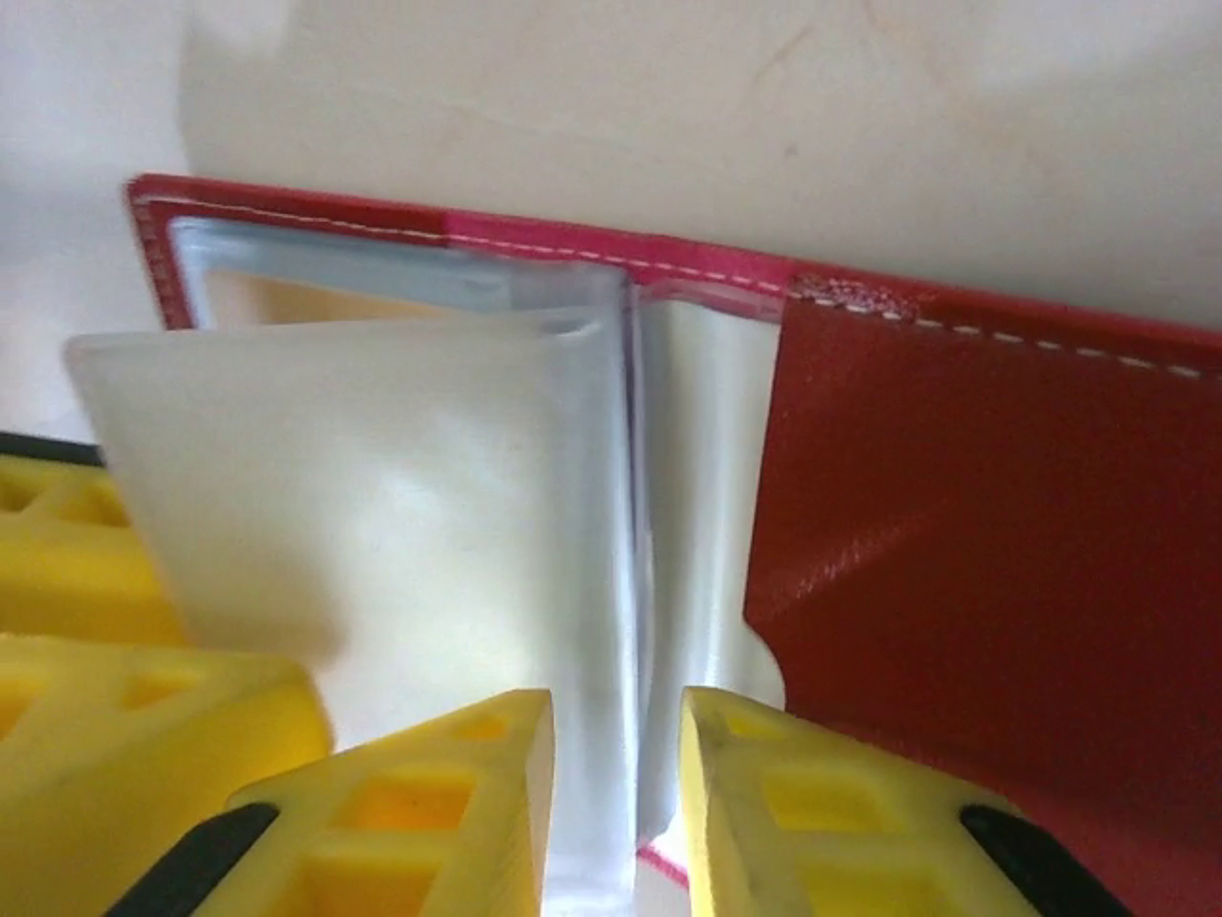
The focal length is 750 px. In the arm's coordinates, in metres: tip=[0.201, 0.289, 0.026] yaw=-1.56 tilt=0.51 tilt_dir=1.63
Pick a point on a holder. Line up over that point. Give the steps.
Holder: pixel (995, 535)
Going straight down, the gripper lands at: (629, 711)
Gap right in the picture ≈ 0.034 m
Gap up in the picture ≈ 0.036 m
Picture right, in the arm's axes = (cos(yaw), sin(yaw)) = (cos(-1.56), sin(-1.56)) = (0.011, -1.000)
Picture up, in the arm's axes = (-sin(yaw), cos(yaw)) = (1.000, 0.011)
Move = gap right · picture right + gap up · picture up = 0.034 · (0.011, -1.000) + 0.036 · (1.000, 0.011) = (0.036, -0.034) m
New position = tip + move = (0.201, 0.289) + (0.036, -0.034) = (0.237, 0.255) m
Distance to move = √(0.036² + (-0.034)²) = 0.050 m
Lined up to begin with (within 0.02 m)? 0.050 ≥ 0.02, so no
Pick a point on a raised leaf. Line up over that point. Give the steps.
Raised leaf: pixel (361, 497)
Going straight down, the gripper lands at: (629, 711)
Gap right in the picture ≈ -0.028 m
Gap up in the picture ≈ 0.030 m
Picture right, in the arm's axes = (cos(yaw), sin(yaw)) = (cos(-1.56), sin(-1.56)) = (0.011, -1.000)
Picture up, in the arm's axes = (-sin(yaw), cos(yaw)) = (1.000, 0.011)
Move = gap right · picture right + gap up · picture up = -0.028 · (0.011, -1.000) + 0.030 · (1.000, 0.011) = (0.030, 0.028) m
New position = tip + move = (0.201, 0.289) + (0.030, 0.028) = (0.231, 0.317) m
Distance to move = √(0.030² + 0.028²) = 0.041 m
Lined up to begin with (within 0.02 m)? 0.041 ≥ 0.02, so no
